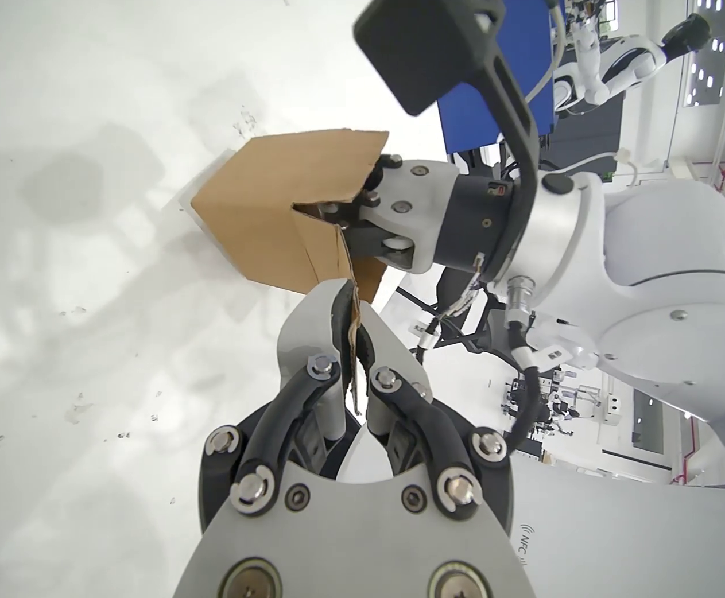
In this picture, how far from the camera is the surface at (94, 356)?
161 mm
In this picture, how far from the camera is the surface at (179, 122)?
189 mm
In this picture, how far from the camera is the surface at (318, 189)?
152 mm
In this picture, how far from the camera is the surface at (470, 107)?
1185 mm
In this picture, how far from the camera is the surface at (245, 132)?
230 mm
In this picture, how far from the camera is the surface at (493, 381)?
4676 mm
